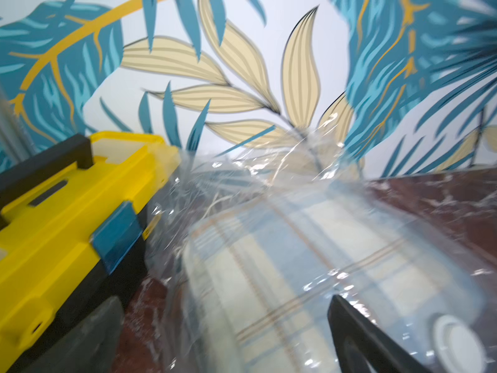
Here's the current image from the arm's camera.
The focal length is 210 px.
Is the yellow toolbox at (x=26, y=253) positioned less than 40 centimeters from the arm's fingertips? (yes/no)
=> yes
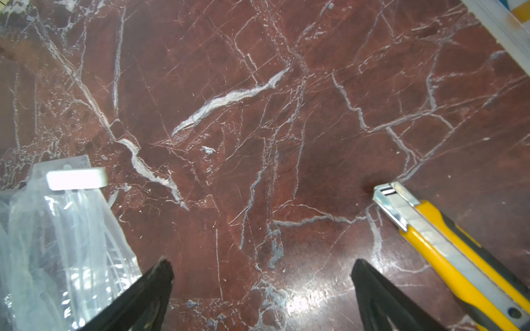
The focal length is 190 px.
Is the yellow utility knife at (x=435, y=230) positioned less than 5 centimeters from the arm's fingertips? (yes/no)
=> no
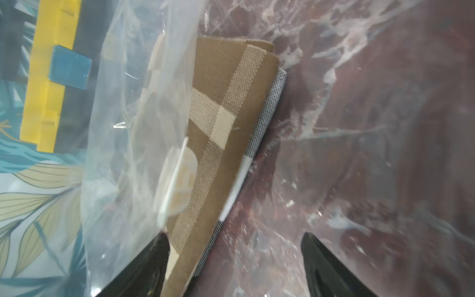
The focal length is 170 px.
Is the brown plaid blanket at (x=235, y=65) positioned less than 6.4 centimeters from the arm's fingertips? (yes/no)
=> no
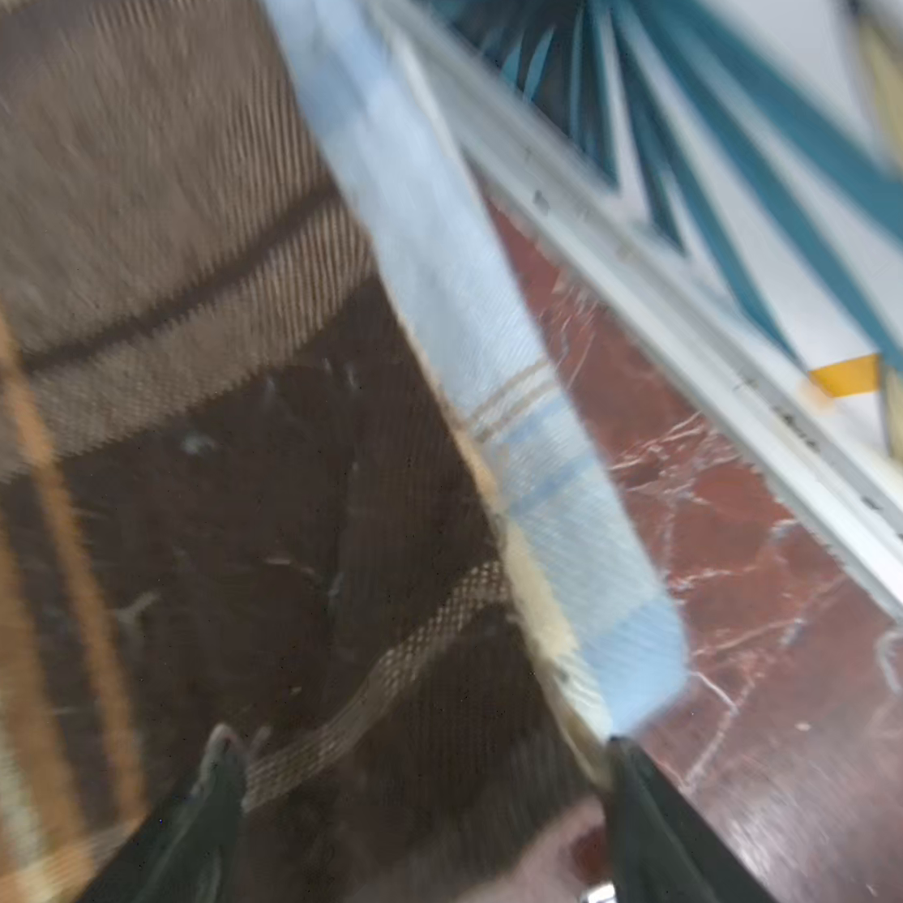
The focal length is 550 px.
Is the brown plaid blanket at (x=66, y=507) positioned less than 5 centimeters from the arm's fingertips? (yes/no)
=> no
